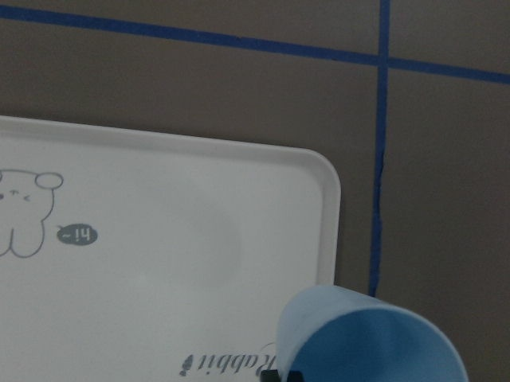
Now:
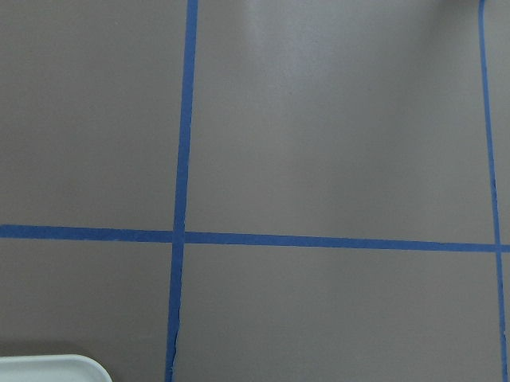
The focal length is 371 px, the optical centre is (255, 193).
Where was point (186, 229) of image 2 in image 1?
[389, 55]
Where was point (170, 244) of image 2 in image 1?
[377, 67]
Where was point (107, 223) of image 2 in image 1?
[322, 43]
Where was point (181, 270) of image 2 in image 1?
[386, 93]
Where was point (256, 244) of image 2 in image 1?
[452, 76]
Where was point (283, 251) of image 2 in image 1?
[477, 85]
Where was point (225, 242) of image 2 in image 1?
[424, 70]
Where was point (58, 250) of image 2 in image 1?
[285, 63]
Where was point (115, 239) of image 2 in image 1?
[330, 59]
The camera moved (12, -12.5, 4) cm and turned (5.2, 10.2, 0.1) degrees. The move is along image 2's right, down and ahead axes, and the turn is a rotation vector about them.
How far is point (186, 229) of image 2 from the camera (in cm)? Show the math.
In image 1: (389, 55)
Lens distortion: small
Without the rotation = (389, 55) rotated by (-5.2, -10.2, -0.1) degrees = (315, 97)
Parallax in y = 97 - 229 = -132 px
Pixels from centre = 97 - 193 = -96 px
Depth = (focal length * move down - pixels from centre * move ahead) / parallax = (371 * (-12.5) - (-96) * 4) / (-132) = (-4637.5 - (-384)) / (-132) = -4253.5 / (-132) = 32.2 cm
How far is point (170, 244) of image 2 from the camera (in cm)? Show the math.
In image 1: (377, 67)
Lens distortion: small
Without the rotation = (377, 67) rotated by (-5.2, -10.2, -0.1) degrees = (305, 108)
Parallax in y = 108 - 244 = -136 px
Pixels from centre = 108 - 193 = -85 px
Depth = (focal length * move down - pixels from centre * move ahead) / parallax = (371 * (-12.5) - (-85) * 4) / (-136) = (-4637.5 - (-340)) / (-136) = -4297.5 / (-136) = 31.6 cm
